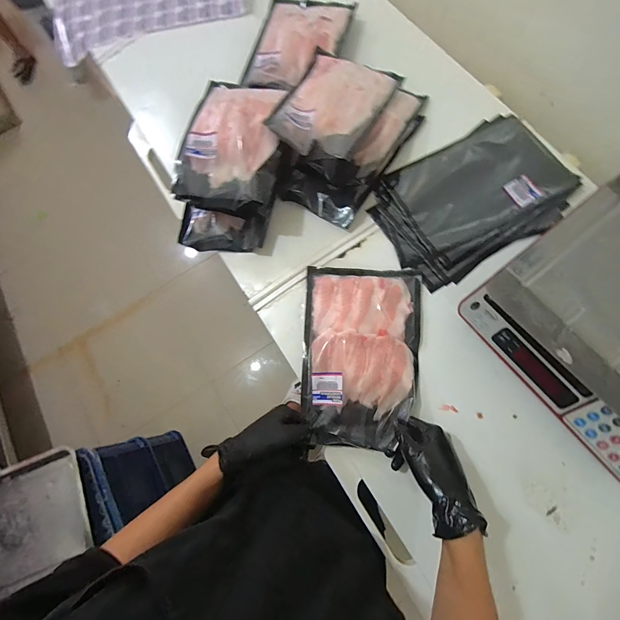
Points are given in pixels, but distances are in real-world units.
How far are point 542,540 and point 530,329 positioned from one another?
317mm

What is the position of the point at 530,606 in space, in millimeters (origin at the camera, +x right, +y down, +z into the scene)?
(304, 410, 440)

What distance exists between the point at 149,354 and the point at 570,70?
1.90 meters

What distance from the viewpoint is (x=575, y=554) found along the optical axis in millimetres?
447

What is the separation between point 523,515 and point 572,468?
98mm

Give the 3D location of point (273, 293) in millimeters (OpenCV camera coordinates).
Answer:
(-68, -31, 591)

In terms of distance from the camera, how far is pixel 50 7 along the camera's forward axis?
0.84 m

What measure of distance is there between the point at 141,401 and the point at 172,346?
0.32 metres

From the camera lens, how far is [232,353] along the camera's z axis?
172.3 centimetres

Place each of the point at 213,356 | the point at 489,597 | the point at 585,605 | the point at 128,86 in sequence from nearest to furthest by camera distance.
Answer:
the point at 489,597 → the point at 585,605 → the point at 128,86 → the point at 213,356

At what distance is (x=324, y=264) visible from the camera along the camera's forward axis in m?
0.58

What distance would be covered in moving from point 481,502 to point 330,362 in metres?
0.31

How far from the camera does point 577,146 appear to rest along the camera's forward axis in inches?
23.71

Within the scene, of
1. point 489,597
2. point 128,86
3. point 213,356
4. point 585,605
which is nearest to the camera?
point 489,597

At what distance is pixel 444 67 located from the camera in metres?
0.68

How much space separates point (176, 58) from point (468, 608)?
1.10m

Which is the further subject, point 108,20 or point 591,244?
point 108,20

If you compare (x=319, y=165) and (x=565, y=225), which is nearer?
(x=565, y=225)

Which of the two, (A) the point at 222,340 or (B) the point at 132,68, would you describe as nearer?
(B) the point at 132,68

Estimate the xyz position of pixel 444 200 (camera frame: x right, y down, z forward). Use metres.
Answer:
(0.255, -0.208, 0.603)

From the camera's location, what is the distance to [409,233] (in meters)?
0.59

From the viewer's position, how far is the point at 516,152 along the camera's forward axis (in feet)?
2.00

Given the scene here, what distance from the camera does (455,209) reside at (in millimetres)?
595
